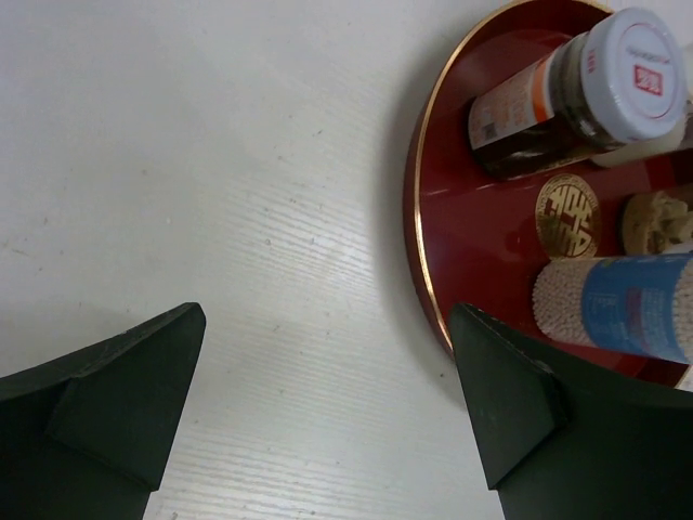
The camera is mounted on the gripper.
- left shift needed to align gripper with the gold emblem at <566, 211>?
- no
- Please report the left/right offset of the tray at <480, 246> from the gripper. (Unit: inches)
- 3.8 inches right
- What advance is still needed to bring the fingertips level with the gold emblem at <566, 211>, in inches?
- about 5.7 inches
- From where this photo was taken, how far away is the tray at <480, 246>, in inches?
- about 10.8 inches
